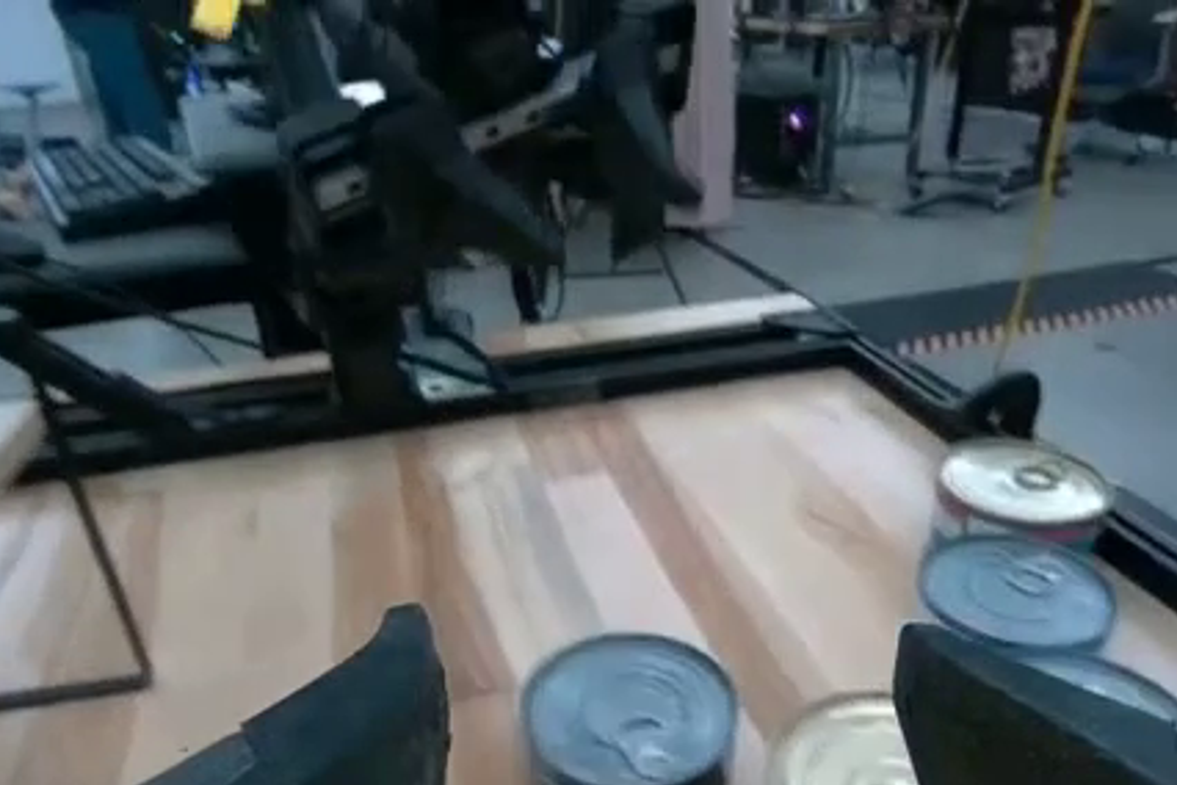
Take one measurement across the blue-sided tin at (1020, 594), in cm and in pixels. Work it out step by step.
Real span ~ 8.4 cm
Endpoints: (921, 594), (1112, 594)
Apparent span = 1112 - 921 = 191 px
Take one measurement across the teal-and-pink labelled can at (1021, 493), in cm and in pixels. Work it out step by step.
Real span ~ 8.5 cm
Endpoints: (938, 492), (1112, 496)
Apparent span = sqrt((1112 - 938)**2 + (496 - 492)**2) = 174 px
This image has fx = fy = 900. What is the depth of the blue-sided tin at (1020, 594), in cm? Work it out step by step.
Distance from the camera = focal length * real span / apparent span = 900 * 8.4 / 191 = 39.6 cm
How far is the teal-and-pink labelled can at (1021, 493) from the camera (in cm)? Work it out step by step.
Distance from the camera = focal length * real span / apparent span = 900 * 8.5 / 174 = 44.0 cm
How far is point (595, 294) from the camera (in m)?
3.431
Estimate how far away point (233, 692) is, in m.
0.412
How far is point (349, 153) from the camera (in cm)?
34.8
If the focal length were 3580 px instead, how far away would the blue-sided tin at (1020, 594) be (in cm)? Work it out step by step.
Distance from the camera = focal length * real span / apparent span = 3580 * 8.4 / 191 = 157.4 cm
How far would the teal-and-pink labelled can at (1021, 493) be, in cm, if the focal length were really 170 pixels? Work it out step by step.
Distance from the camera = focal length * real span / apparent span = 170 * 8.5 / 174 = 8.3 cm
